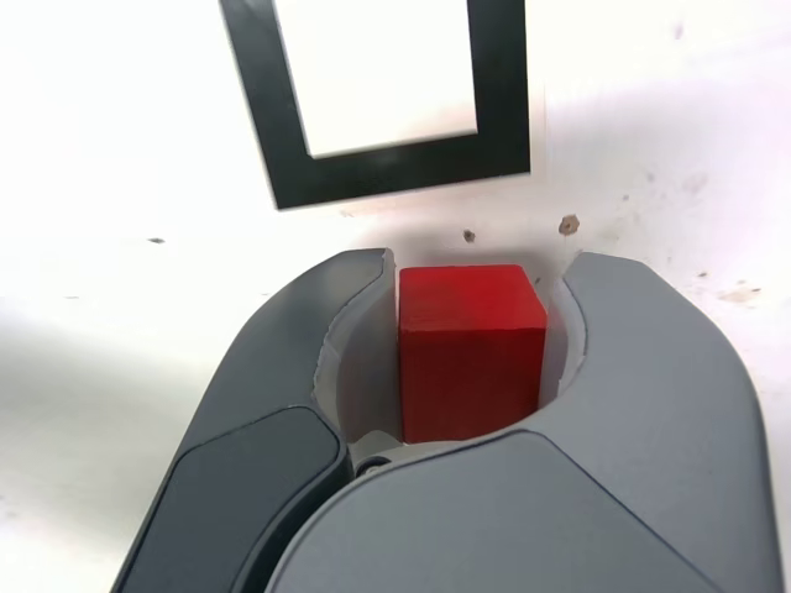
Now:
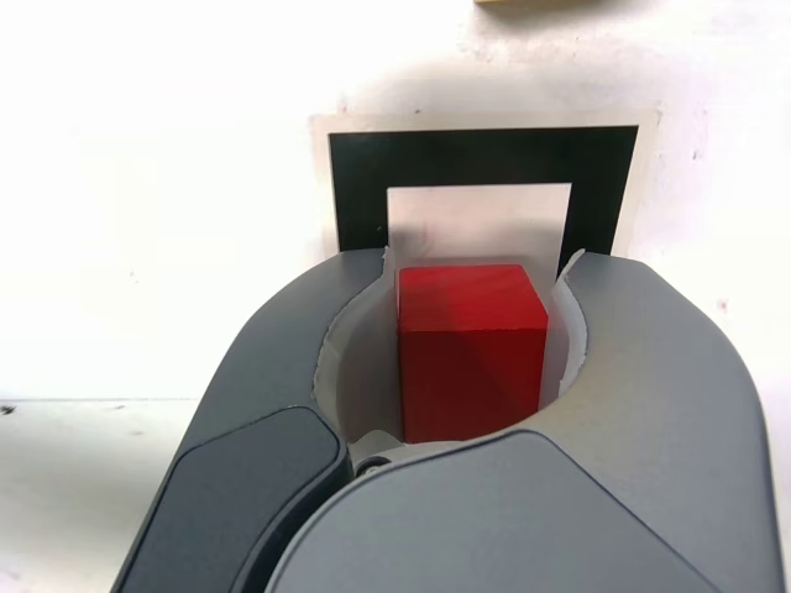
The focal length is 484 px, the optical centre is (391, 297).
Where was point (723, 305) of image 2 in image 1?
[679, 31]
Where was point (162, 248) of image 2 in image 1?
[48, 48]
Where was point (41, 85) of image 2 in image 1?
out of view
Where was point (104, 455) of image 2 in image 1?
[47, 329]
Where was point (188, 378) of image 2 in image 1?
[108, 217]
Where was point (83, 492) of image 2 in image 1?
[38, 381]
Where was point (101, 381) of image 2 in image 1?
[25, 232]
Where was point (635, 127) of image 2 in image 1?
out of view
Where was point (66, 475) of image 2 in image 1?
[16, 359]
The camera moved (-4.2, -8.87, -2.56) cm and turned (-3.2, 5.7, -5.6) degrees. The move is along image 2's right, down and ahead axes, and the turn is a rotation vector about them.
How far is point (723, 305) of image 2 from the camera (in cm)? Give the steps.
In image 1: (679, 31)
Lens distortion: small
Without the rotation = (679, 31) rotated by (3.2, -5.7, 5.6) degrees = (649, 37)
Parallax in y = 37 - 305 = -268 px
Pixels from centre = 37 - 297 = -260 px
Depth = (focal length * move down - pixels from centre * move ahead) / parallax = (484 * (-8.87) - (-260) * (-2.56)) / (-268) = (-4293.08 - 665.6) / (-268) = -4958.68 / (-268) = 18.5 cm
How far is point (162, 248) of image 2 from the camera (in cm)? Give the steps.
In image 1: (48, 48)
Lens distortion: small
Without the rotation = (48, 48) rotated by (3.2, -5.7, 5.6) degrees = (-13, -48)
Parallax in y = -48 - 248 = -296 px
Pixels from centre = -48 - 297 = -345 px
Depth = (focal length * move down - pixels from centre * move ahead) / parallax = (484 * (-8.87) - (-345) * (-2.56)) / (-296) = (-4293.08 - 883.2) / (-296) = -5176.28 / (-296) = 17.5 cm
